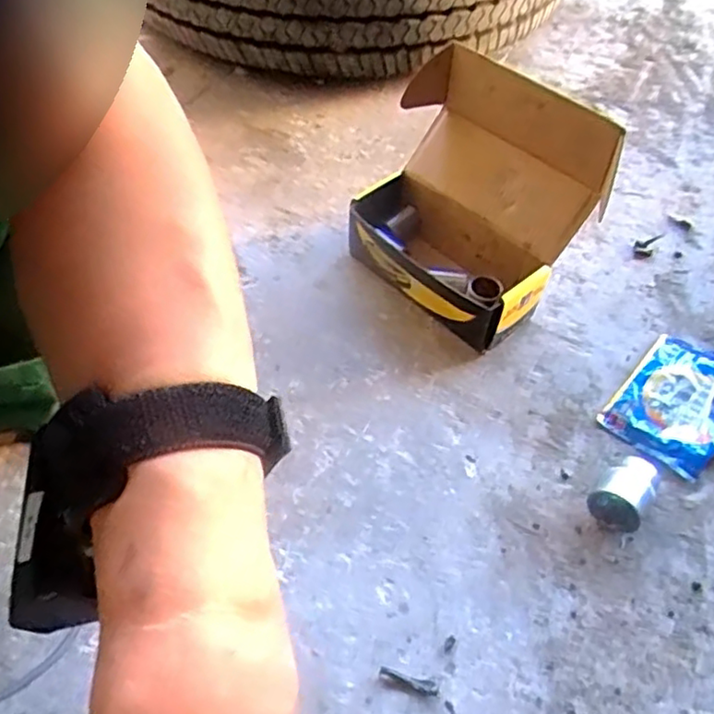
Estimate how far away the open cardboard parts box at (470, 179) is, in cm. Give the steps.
Opposite edges: (542, 83), (429, 314)
Real span ≈ 22.6 cm
Span in the image = √((542 - 429)² + (314 - 83)²) = 257 px
Focal length ≈ 650 px
Distance from the camera = focal length × real span / span in the image = 650 × 22.6 / 257 = 57.2 cm
